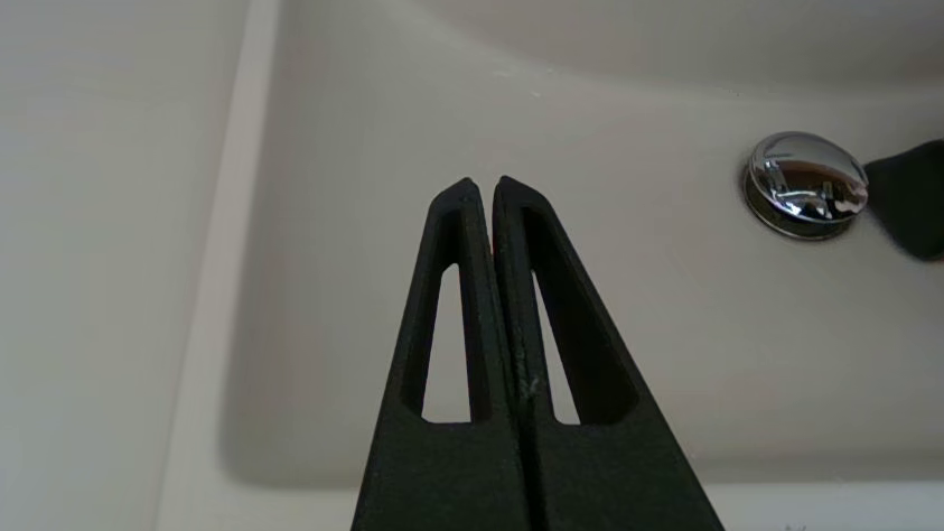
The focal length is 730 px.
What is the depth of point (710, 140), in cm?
46.9
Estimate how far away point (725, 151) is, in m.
0.465
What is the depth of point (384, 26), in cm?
43.5
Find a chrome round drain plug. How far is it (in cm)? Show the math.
Position in the image: (806, 184)
Opposite edges: (747, 159), (858, 214)
Size in the image = sqrt((858 - 747)^2 + (214 - 159)^2) = 124 px
Actual size ≈ 7.0 cm
Distance from the camera = focal length * actual size / size in the image = 730 * 7.0 / 124 = 41.2 cm
